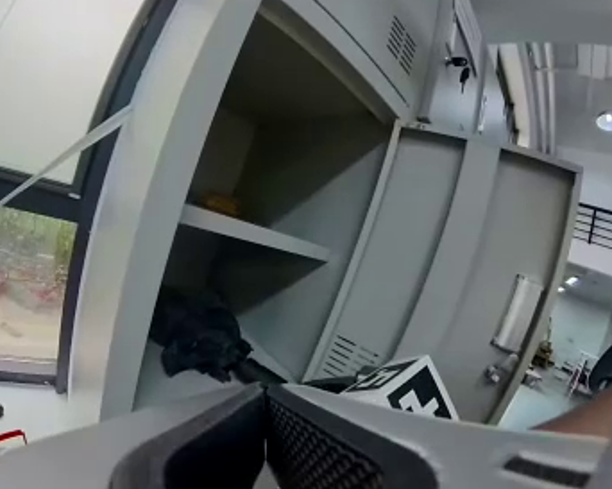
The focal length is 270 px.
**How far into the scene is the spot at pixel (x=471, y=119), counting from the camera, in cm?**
56.9 cm.

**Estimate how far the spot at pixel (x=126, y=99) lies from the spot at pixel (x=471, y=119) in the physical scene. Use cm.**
91.7 cm.

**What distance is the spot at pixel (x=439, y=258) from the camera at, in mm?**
326 mm.

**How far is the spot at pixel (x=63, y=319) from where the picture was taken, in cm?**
62.3 cm.

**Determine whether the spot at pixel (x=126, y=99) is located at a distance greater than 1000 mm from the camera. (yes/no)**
No.

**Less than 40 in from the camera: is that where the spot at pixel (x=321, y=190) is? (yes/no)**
Yes.

